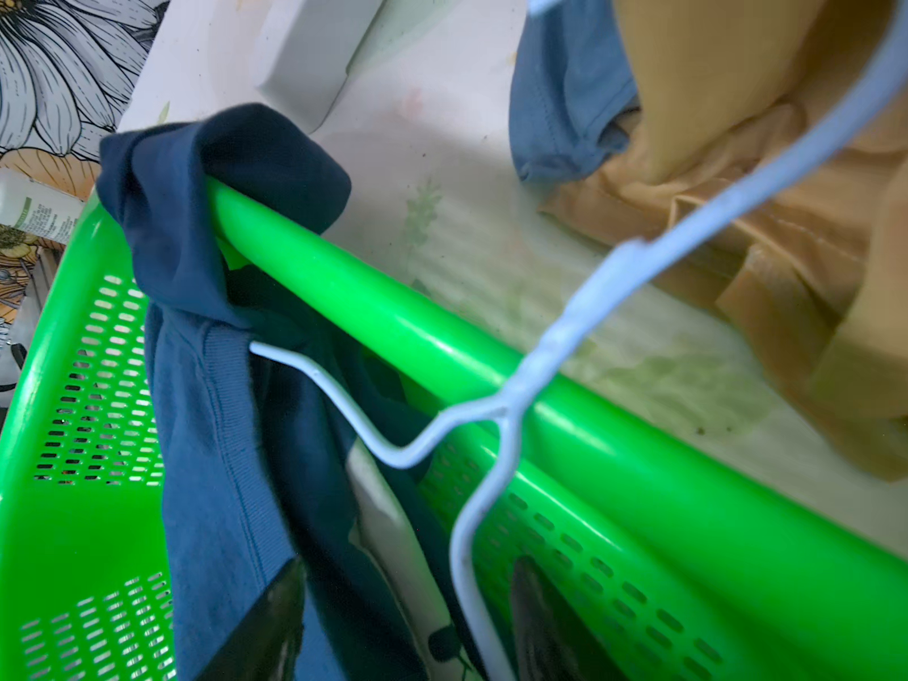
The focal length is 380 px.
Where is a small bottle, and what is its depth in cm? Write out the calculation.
Pixel: (17, 202)
Edges: (8, 225), (26, 176)
Size in pixels = √((26 − 8)² + (225 − 176)²) = 52 px
Physical size ≈ 4.8 cm
Distance from the camera = focal length × physical size ÷ size in pixels = 380 × 4.8 ÷ 52 = 35.1 cm
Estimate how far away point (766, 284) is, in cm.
10.9
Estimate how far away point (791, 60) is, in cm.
8.3
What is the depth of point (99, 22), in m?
0.45
